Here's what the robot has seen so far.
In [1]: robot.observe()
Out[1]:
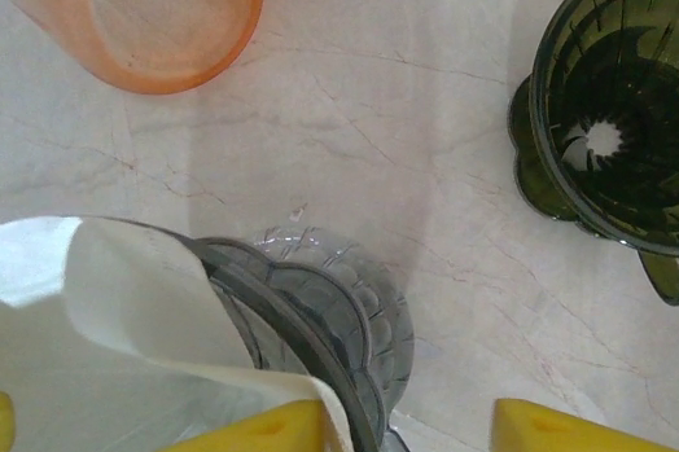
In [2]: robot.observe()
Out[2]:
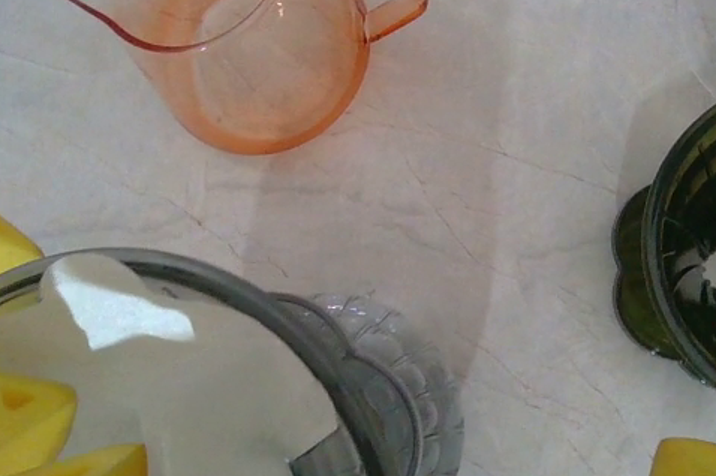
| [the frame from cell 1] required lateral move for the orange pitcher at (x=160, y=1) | Left |
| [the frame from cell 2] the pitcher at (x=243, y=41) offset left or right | Left: 5.5 cm |
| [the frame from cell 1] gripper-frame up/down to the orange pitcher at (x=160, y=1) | Up: 6.6 cm |
